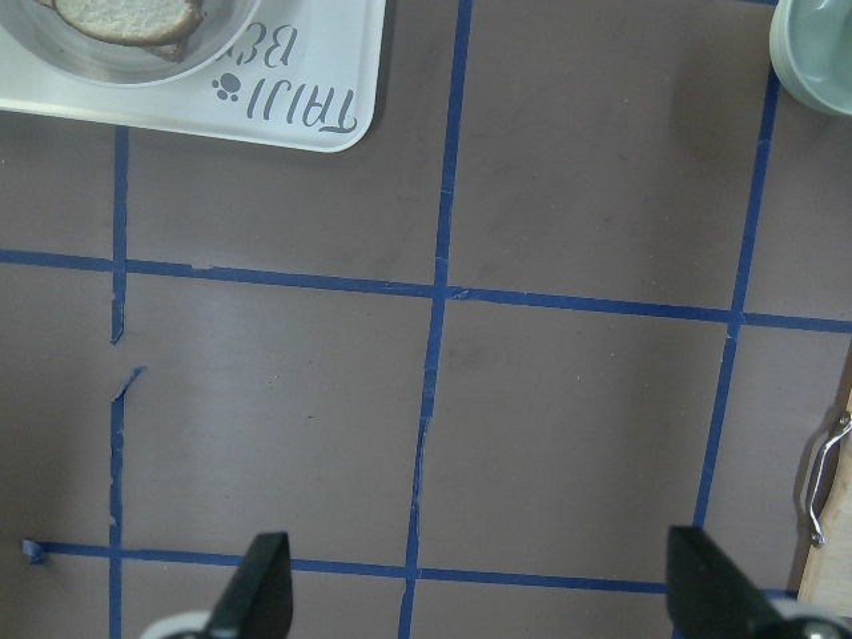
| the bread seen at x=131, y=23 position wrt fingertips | left 210 mm, then up 225 mm, then forward 273 mm |
